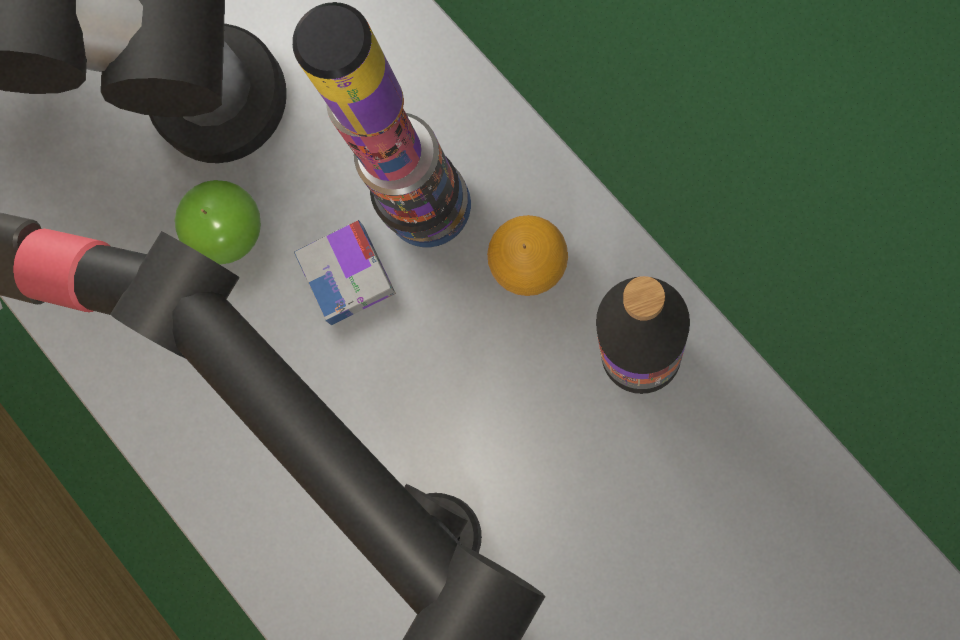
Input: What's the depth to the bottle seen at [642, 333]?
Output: 1.02 meters.
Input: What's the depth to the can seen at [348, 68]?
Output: 0.86 meters.
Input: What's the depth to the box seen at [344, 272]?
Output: 1.27 meters.
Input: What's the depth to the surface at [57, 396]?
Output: 2.23 meters.
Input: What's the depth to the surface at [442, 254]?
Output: 1.29 meters.
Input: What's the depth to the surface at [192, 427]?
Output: 1.29 meters.
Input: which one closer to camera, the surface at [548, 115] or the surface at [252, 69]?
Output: The surface at [252, 69].
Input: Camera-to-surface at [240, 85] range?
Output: 1.28 meters.
